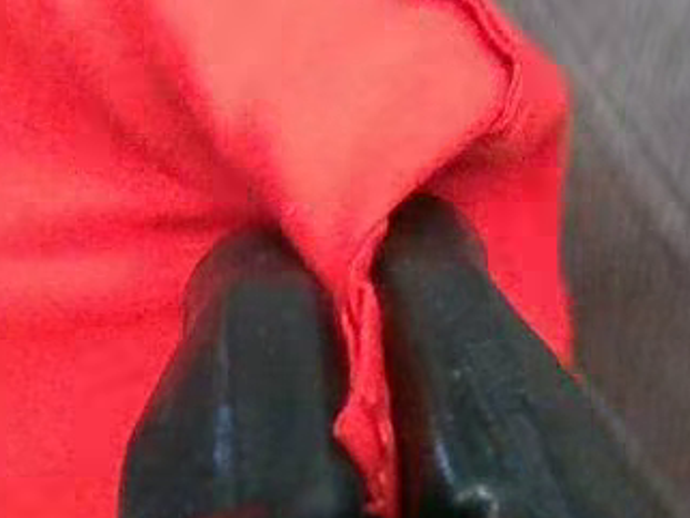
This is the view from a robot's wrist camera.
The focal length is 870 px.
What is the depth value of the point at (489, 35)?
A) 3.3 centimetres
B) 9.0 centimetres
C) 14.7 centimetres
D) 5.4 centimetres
B) 9.0 centimetres
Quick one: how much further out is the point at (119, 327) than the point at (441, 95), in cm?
2.5 centimetres
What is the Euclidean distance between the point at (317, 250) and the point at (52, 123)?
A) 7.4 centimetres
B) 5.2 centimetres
B) 5.2 centimetres
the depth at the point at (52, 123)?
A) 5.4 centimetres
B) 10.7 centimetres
B) 10.7 centimetres
